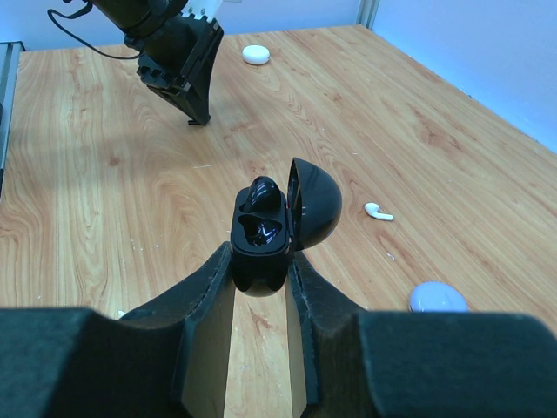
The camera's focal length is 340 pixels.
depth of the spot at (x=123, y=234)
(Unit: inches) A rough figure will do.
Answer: ~13 inches.
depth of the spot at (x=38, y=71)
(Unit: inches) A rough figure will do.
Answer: ~21 inches.
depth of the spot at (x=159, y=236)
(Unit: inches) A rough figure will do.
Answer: ~13 inches.
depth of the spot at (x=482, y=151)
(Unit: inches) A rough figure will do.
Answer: ~19 inches.
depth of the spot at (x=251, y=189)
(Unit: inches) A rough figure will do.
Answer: ~5 inches.
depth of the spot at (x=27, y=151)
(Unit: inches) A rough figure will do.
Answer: ~16 inches.
